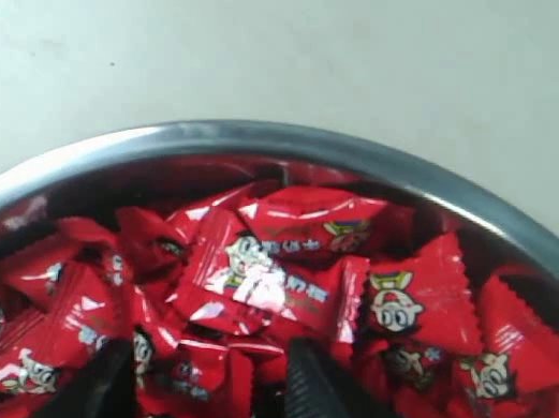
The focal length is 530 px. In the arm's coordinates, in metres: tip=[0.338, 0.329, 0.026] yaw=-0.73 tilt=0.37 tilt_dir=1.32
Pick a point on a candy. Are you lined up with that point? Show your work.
Candy: at (420, 295)
Where the gripper would land: (214, 369)
Error right in the picture ~ 0.048 m
Error up in the picture ~ 0.019 m
Picture right, in the arm's axes = (cos(yaw), sin(yaw)) = (cos(-0.73), sin(-0.73)) = (0.745, -0.667)
Picture up, in the arm's axes = (-sin(yaw), cos(yaw)) = (0.667, 0.745)
Move = error right * picture right + error up * picture up = 0.048 * (0.745, -0.667) + 0.019 * (0.667, 0.745) = (0.048, -0.018) m
Goal = tip + move = (0.338, 0.329) + (0.048, -0.018) = (0.386, 0.311) m
Length of the move = sqrt(0.048**2 + (-0.018)**2) = 0.051 m
Lined up (within 0.02 m)? 0.051 >= 0.02, so no
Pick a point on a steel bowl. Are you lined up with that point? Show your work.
Steel bowl: at (100, 174)
Where the gripper would land: (214, 369)
Error right in the picture ~ -0.031 m
Error up in the picture ~ 0.046 m
Picture right, in the arm's axes = (cos(yaw), sin(yaw)) = (cos(-0.73), sin(-0.73)) = (0.745, -0.667)
Picture up, in the arm's axes = (-sin(yaw), cos(yaw)) = (0.667, 0.745)
Move = error right * picture right + error up * picture up = -0.031 * (0.745, -0.667) + 0.046 * (0.667, 0.745) = (0.008, 0.055) m
Goal = tip + move = (0.338, 0.329) + (0.008, 0.055) = (0.346, 0.384) m
Length of the move = sqrt(0.008**2 + 0.055**2) = 0.056 m
Lined up (within 0.02 m)? 0.056 >= 0.02, so no
